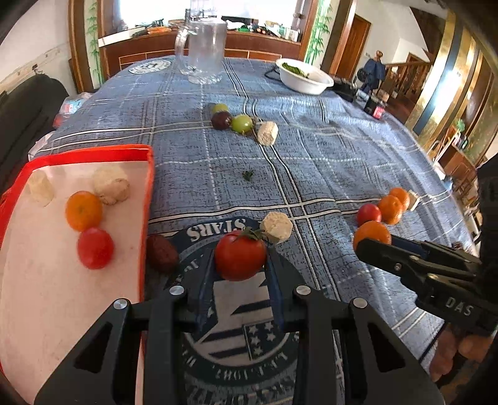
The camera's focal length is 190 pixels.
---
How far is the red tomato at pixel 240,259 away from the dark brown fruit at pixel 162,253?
6.2 cm.
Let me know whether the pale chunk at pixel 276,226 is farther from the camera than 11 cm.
Yes.
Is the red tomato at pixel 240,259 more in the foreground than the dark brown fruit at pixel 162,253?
Yes.
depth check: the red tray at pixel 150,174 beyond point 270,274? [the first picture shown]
Yes.
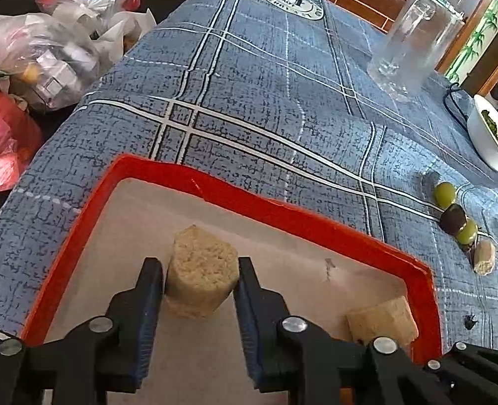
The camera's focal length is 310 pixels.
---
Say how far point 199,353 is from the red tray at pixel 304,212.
8.2 cm.
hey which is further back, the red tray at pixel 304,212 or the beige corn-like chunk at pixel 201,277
The red tray.
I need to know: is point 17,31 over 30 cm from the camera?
Yes.
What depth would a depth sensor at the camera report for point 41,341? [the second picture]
8.4 cm.
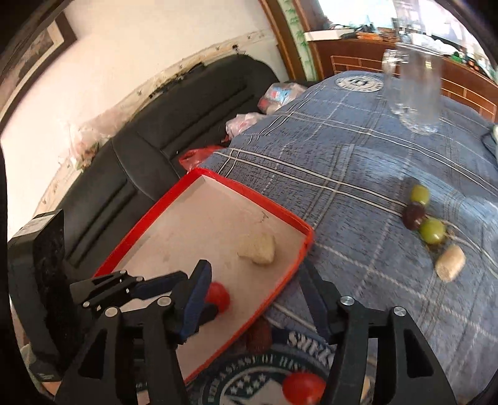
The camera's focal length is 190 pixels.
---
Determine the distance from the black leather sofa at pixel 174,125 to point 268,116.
65.7 cm.
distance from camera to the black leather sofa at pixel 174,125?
81.0 cm.
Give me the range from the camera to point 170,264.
21.6 cm.
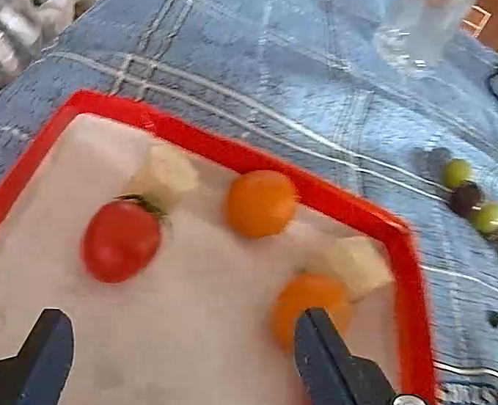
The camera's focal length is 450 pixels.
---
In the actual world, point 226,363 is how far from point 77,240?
8.3 cm.
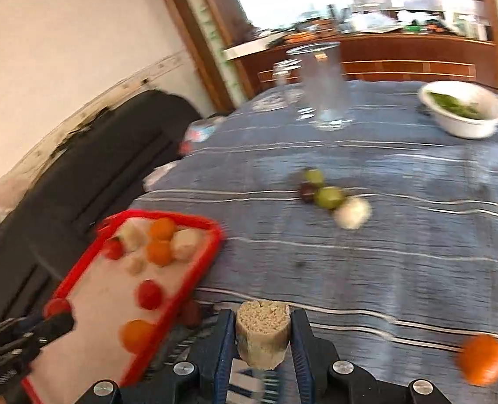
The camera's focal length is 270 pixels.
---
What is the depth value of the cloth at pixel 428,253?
20.2 cm.
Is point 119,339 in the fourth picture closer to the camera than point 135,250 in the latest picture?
Yes.
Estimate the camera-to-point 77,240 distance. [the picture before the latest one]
18.4 cm.
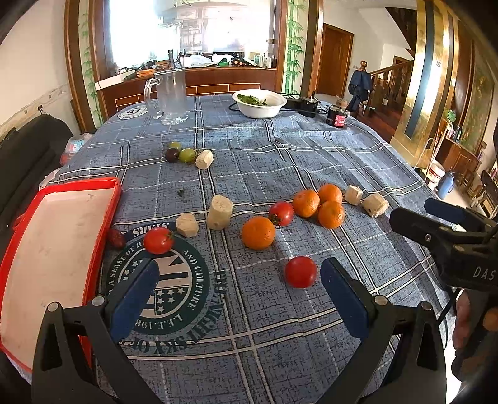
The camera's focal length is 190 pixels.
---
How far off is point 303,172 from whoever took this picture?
30.1 cm.
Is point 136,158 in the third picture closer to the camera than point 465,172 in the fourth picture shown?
No.
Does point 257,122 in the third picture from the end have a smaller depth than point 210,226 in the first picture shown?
No.
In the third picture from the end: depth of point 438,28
42.1 cm.
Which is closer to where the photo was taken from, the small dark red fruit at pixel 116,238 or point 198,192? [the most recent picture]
The small dark red fruit at pixel 116,238.
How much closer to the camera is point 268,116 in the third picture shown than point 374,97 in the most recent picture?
204.9 cm.
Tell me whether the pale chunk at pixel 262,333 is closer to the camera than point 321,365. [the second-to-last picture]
No.
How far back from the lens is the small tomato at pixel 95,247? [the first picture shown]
10.6 cm.
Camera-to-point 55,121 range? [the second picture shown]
51.3 cm.
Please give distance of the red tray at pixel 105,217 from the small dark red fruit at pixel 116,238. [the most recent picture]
2.9 cm.
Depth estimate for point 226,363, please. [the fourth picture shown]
18.1 cm.
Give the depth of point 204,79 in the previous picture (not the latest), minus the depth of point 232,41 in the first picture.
73.3 cm.
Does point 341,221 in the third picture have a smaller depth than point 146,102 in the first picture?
Yes.
